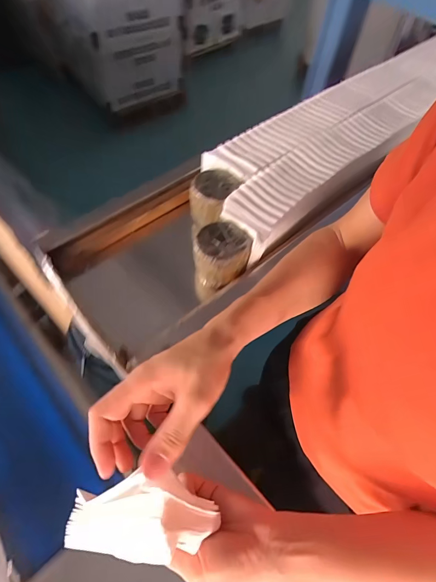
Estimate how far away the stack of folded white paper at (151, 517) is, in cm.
27.3
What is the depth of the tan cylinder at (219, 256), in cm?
52.4
